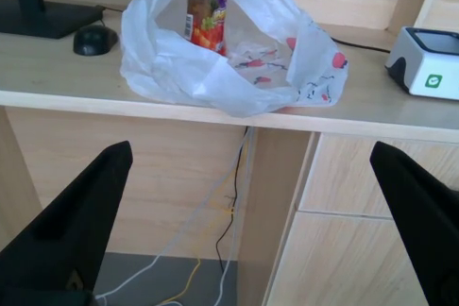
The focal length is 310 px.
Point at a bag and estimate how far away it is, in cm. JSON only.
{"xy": [267, 20], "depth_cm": 48.3}
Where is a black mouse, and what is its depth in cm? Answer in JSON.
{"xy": [95, 38], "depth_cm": 46.1}
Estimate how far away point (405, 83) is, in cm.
43.3
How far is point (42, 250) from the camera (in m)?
0.074
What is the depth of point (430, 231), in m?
0.092
